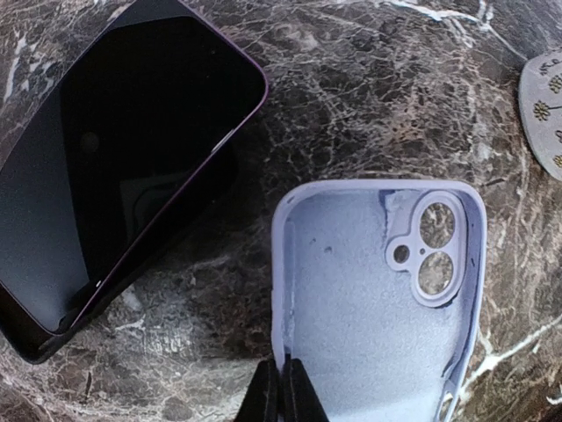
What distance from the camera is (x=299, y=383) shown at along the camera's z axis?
0.239 feet

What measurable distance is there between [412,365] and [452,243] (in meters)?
0.050

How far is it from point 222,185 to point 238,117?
28mm

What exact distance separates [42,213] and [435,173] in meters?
0.178

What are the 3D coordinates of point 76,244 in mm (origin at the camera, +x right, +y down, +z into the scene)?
(-77, 13, 100)

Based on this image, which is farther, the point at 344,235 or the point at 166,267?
the point at 166,267

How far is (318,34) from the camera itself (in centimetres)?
12.5

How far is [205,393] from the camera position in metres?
0.125

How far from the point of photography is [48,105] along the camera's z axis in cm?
9.2

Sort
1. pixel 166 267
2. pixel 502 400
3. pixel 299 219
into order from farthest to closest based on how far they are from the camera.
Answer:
1. pixel 502 400
2. pixel 166 267
3. pixel 299 219

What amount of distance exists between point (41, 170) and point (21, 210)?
0.020m

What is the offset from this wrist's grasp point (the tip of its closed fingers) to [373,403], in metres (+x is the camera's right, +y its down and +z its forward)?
(0.038, 0.023, 0.008)

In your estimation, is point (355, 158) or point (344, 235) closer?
point (344, 235)

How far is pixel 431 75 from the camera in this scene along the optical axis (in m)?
0.132

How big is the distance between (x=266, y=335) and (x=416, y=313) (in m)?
0.065

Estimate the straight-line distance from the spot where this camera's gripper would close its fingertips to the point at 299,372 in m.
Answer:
0.016

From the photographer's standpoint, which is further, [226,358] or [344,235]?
[226,358]

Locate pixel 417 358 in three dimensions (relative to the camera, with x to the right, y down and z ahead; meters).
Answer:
(0.057, 0.058, 0.100)

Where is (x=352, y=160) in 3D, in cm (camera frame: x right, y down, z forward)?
(3.5, -2.3, 12.8)

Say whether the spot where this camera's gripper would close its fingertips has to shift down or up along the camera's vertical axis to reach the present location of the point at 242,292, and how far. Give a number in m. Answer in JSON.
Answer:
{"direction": "up", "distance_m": 0.020}

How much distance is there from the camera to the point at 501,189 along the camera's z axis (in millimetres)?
138

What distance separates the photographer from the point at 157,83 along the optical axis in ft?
0.321

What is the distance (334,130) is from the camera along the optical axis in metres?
0.127

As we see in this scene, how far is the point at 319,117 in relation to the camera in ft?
0.414

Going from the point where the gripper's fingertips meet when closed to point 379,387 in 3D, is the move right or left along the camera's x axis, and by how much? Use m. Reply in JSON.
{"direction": "right", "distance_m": 0.039}

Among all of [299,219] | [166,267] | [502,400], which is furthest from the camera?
[502,400]

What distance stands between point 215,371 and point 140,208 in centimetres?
8.2
